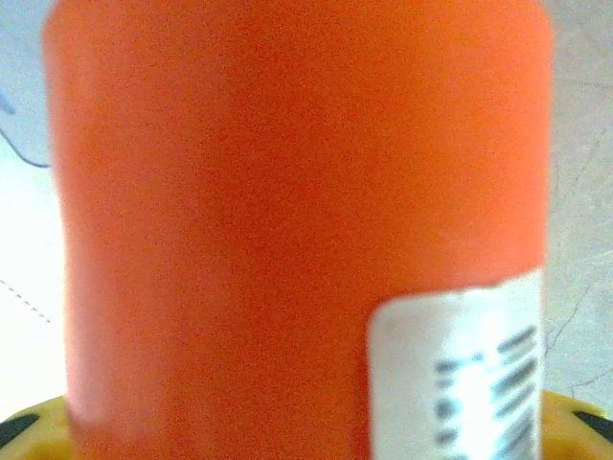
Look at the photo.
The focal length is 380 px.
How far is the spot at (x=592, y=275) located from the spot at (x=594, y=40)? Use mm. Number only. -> 62
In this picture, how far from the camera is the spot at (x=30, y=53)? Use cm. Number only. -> 12.4
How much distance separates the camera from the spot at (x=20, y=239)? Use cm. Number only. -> 26.6
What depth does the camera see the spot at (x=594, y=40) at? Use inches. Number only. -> 2.6
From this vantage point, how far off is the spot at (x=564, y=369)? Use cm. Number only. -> 13.1
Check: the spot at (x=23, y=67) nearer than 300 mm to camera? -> Yes.
